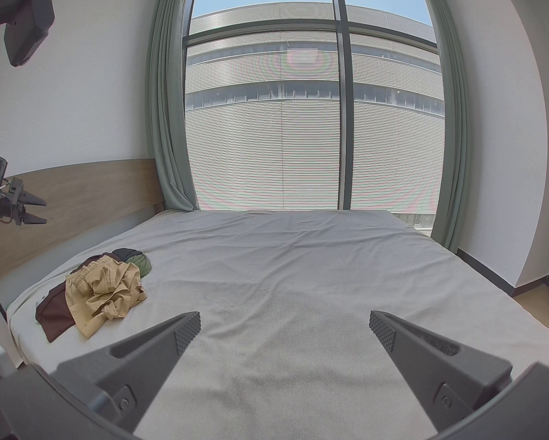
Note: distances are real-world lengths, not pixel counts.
What's the as-the-crow-flies distance from the spot at pixel column 263, row 53 to the spot at pixel column 251, row 262? -> about 1.68 m
Please compute the straight-line distance between the spot at pixel column 397, row 227 and the spot at pixel column 372, row 65. -> about 1.34 m
Report the point-to-point distance between the spot at pixel column 131, row 180 and the spot at pixel column 199, row 152. -> about 0.60 m
what is distance of the spot at pixel column 131, row 180 to the camera -> about 1.17 m
In this image, is the spot at pixel column 397, row 227 over 0.5 m away from the camera? (Y/N) -> Y
Taking 1.7 m as the threshold, is the spot at pixel column 251, row 262 beyond it from the camera? (Y/N) -> N
